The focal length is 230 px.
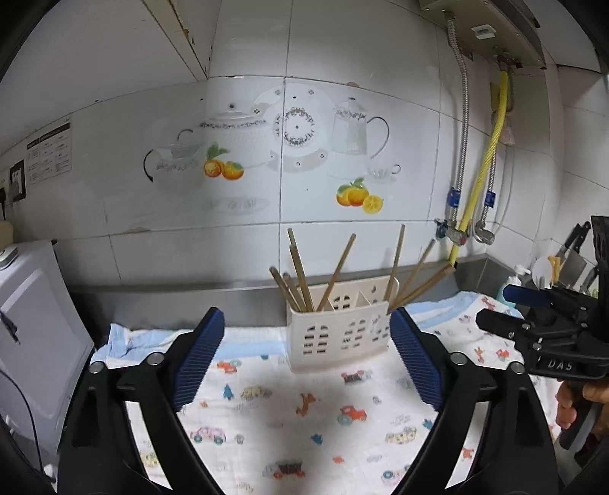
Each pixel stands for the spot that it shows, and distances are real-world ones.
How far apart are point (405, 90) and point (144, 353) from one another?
722 mm

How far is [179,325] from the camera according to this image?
39.3 cm

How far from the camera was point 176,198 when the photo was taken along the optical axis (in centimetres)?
33.6

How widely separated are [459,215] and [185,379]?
63.1cm

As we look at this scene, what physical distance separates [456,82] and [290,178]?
466mm

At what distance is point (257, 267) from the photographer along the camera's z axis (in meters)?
0.423

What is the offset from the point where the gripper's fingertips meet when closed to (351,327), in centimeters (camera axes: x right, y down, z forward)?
(6.8, 8.8, 20.7)

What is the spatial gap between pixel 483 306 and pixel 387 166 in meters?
0.471

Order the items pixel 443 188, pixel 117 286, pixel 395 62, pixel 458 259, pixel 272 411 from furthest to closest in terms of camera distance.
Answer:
1. pixel 458 259
2. pixel 443 188
3. pixel 117 286
4. pixel 395 62
5. pixel 272 411

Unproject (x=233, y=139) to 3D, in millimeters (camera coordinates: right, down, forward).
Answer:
(-114, -167, 325)

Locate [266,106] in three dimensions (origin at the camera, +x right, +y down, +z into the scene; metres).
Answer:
(-0.064, -0.219, 0.316)

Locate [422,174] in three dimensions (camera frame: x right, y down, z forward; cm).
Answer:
(24.3, -15.2, 43.4)

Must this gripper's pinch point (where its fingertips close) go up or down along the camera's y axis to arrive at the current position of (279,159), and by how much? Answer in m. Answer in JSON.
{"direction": "up", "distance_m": 0.174}

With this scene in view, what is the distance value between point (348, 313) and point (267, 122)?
313 millimetres

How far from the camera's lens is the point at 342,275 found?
0.471m

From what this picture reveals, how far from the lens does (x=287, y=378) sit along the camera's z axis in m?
0.352

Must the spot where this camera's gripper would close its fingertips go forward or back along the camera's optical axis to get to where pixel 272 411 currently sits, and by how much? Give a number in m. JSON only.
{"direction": "forward", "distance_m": 0.158}

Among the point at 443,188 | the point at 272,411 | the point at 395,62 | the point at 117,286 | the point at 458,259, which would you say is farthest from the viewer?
the point at 458,259

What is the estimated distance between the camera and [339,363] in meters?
0.375

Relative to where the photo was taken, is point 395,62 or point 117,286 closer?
point 395,62

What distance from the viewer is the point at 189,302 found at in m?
0.380

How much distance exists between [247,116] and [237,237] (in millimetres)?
202

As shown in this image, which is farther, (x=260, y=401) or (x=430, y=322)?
(x=430, y=322)

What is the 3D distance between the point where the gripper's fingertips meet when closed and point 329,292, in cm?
24.3

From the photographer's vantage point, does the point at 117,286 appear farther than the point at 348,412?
Yes

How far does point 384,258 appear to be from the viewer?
0.492m

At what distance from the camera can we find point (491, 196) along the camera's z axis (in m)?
0.452
